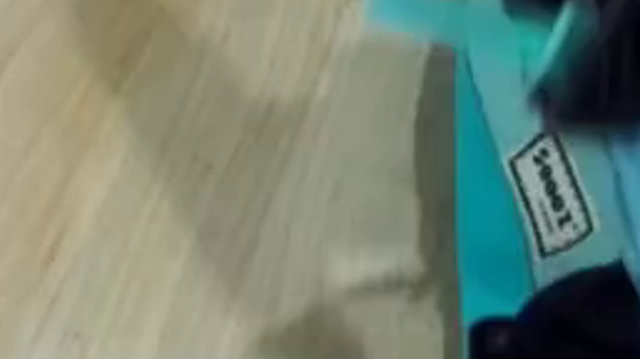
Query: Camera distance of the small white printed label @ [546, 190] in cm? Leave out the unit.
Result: 20
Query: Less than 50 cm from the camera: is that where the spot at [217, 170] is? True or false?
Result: True
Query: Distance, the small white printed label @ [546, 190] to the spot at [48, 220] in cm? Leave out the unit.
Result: 14
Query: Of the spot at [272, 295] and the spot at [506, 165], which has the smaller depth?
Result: spot at [506, 165]
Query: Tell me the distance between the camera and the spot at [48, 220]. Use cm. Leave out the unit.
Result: 27
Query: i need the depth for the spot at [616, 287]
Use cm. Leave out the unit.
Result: 16
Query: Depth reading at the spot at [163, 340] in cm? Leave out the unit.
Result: 25
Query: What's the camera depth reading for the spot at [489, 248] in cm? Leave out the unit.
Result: 22
